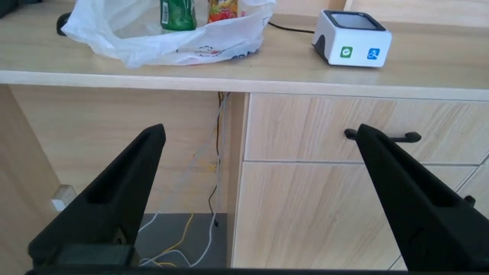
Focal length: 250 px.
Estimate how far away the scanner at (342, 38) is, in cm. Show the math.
Physical span ≈ 13.2 cm
Edge pixels: (313, 36), (391, 42)
Span in pixels = √((391 − 313)² + (42 − 36)²) = 78 px
Distance = focal length × physical span / span in pixels = 250 × 13.2 / 78 = 42.3 cm
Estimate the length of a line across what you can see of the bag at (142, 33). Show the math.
Physical span ≈ 28.9 cm
Edge pixels: (65, 33), (262, 33)
Span in pixels = 262 − 65 = 197 px
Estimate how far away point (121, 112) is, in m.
0.902
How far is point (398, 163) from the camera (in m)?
0.103
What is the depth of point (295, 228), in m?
0.591
